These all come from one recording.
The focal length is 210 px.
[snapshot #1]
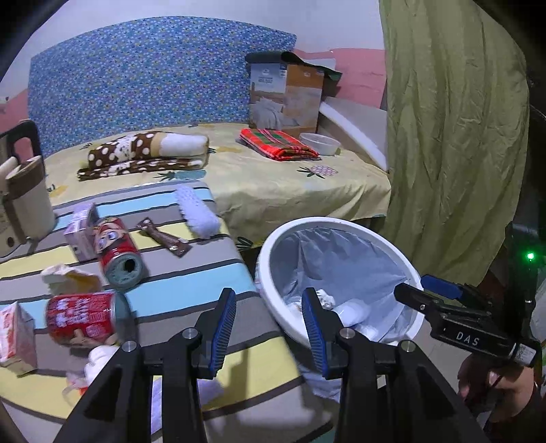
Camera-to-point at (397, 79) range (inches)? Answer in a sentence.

It's 24.7 inches away.

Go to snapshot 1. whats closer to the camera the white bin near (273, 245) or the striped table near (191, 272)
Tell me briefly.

Going with the striped table.

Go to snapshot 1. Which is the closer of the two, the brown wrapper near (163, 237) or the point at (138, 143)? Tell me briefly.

the brown wrapper near (163, 237)

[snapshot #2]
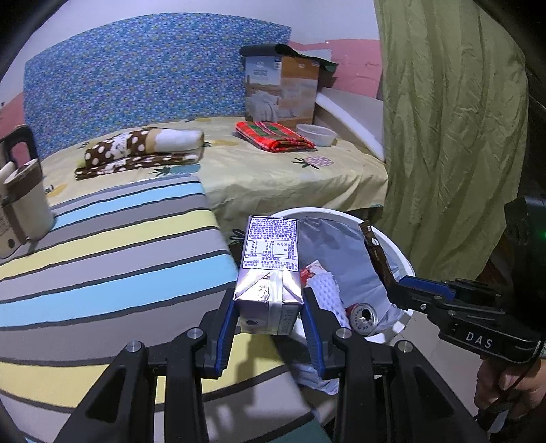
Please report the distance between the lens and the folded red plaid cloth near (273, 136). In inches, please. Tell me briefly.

32.2 inches or so.

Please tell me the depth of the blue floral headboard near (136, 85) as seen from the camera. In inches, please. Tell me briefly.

32.3 inches, roughly.

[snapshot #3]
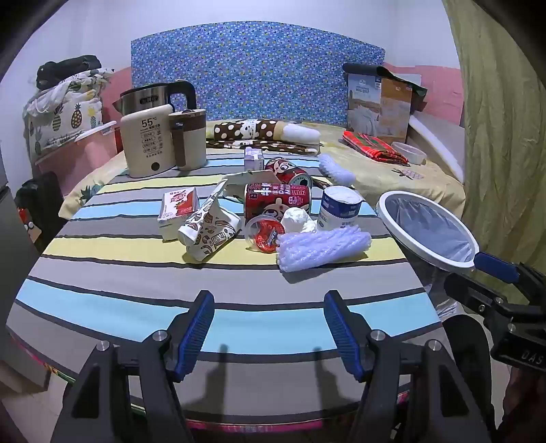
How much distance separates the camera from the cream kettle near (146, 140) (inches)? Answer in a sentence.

I'd estimate 14.4 inches.

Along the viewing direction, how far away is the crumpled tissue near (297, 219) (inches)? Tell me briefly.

Looks like 9.1 inches.

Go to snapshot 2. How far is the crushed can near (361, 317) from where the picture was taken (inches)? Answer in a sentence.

The crushed can near (361, 317) sits about 10.0 inches away.

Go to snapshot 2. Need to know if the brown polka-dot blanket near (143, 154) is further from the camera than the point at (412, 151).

No.

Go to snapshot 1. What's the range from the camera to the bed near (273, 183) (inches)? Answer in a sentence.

It's about 24.5 inches away.

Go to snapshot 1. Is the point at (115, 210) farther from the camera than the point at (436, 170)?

No.

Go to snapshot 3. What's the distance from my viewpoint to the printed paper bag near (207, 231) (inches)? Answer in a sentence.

That's 9.2 inches.

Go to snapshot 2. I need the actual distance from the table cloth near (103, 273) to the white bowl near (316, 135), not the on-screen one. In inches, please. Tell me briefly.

Roughly 42.3 inches in a straight line.

